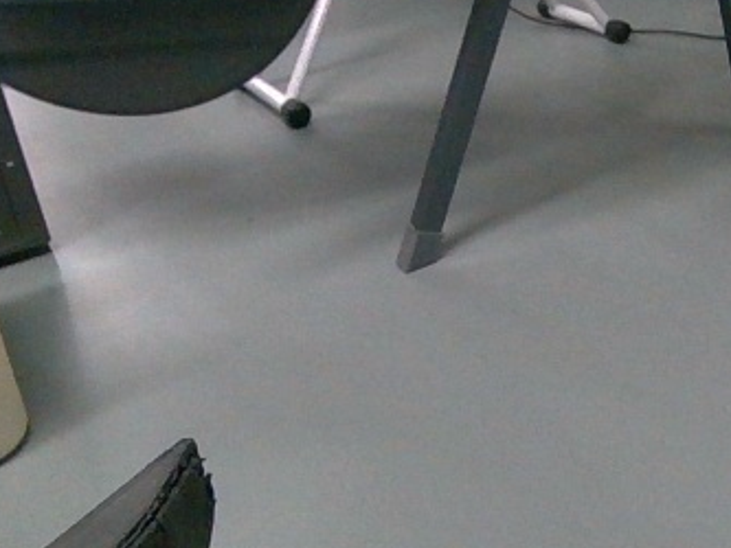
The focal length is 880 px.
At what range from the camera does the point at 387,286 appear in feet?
3.587

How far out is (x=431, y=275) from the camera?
43.55 inches

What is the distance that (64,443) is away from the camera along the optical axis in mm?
916

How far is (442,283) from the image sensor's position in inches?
42.72

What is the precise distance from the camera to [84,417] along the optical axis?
0.941 metres
